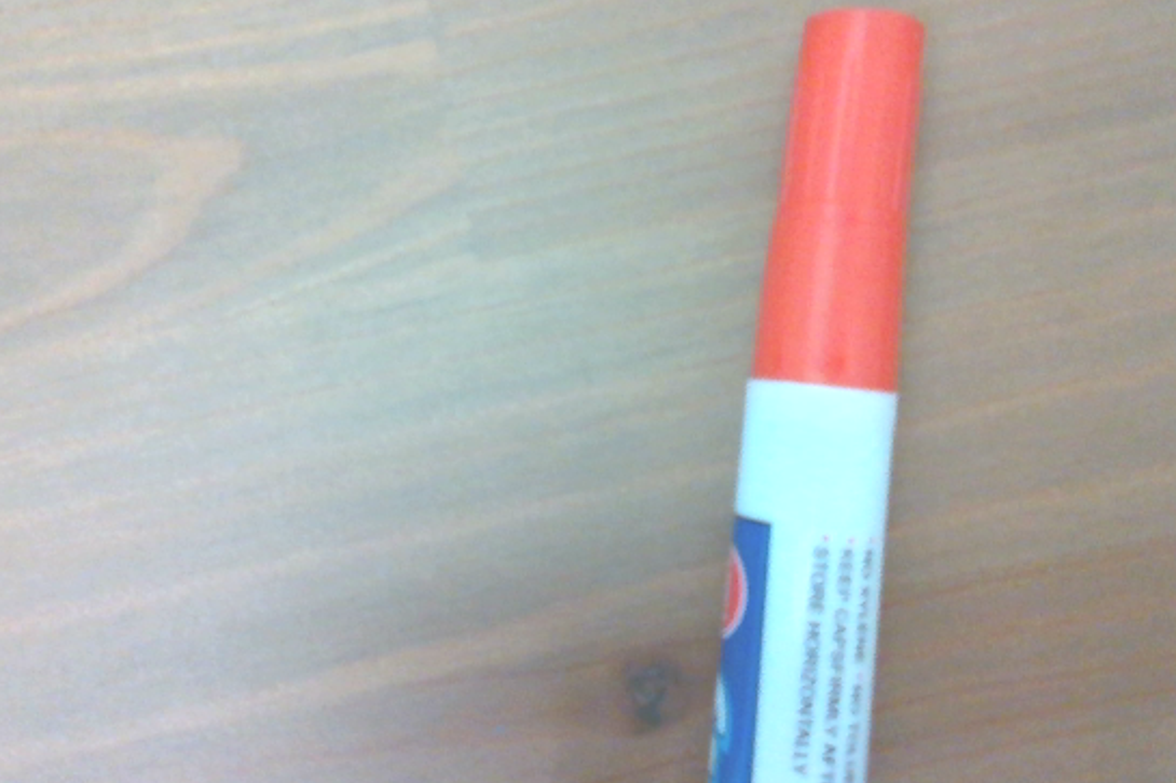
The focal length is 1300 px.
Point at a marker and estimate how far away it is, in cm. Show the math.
Location: (795, 687)
Edges: (746, 409), (894, 422)
Size in pixels = √((894 - 746)² + (422 - 409)²) = 149 px
Real size ≈ 1.5 cm
Distance from the camera = focal length × real size / size in pixels = 1300 × 1.5 / 149 = 13.1 cm
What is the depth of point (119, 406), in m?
0.15
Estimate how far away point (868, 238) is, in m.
0.14
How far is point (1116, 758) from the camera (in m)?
0.14
